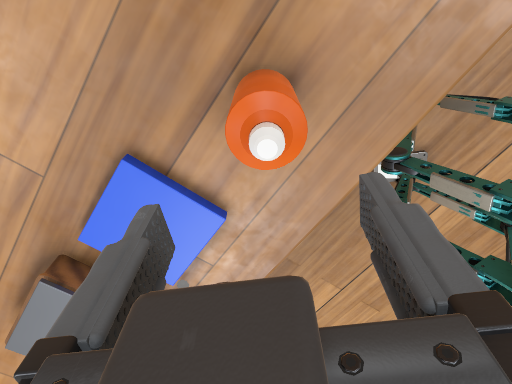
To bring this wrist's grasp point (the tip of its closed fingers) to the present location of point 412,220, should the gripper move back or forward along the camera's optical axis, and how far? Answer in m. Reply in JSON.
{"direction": "back", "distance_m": 0.048}

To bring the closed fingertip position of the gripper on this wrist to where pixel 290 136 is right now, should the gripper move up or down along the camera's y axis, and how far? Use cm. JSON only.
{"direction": "up", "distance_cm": 5.5}

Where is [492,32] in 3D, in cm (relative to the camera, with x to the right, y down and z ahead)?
(24.6, -16.6, 33.5)

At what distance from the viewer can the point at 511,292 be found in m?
0.71

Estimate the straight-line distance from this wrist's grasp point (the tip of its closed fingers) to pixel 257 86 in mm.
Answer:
151

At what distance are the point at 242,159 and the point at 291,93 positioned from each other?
71 mm

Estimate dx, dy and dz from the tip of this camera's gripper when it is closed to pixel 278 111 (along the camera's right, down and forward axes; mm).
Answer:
(15, -74, 97)

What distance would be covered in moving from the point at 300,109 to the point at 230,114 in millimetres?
57

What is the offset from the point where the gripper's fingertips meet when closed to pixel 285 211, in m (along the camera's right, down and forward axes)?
(0.038, 0.016, 0.286)

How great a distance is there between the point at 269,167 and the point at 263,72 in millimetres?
110

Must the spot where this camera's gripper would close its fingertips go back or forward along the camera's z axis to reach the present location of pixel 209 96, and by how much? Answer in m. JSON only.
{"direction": "forward", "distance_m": 0.211}

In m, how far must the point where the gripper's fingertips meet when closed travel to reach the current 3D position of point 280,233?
0.31

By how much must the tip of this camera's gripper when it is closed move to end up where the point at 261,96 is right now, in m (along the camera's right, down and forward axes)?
(0.002, -0.086, 0.096)

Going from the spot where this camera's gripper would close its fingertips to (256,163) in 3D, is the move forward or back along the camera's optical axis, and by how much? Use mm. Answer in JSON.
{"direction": "forward", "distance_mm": 122}

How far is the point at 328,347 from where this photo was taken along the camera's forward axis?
2.58 inches

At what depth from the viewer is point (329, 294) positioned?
1.70 m

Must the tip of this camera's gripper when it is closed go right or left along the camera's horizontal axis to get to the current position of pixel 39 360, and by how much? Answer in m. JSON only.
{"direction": "left", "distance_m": 0.060}

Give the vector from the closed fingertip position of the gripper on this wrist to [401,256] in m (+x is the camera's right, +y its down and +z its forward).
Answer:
(0.042, 0.009, -0.059)

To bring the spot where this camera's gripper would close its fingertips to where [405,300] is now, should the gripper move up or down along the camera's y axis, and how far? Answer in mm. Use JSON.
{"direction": "down", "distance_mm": 25}

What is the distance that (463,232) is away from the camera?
4.914 feet
